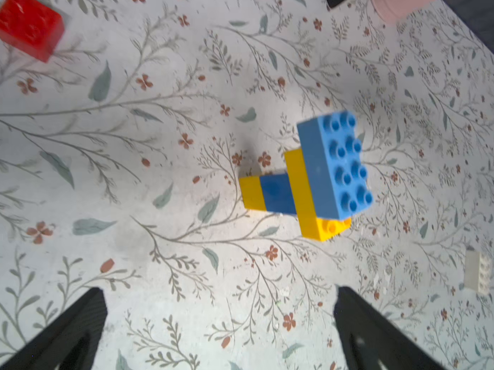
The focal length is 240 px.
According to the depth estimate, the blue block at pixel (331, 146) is six inches from the camera.
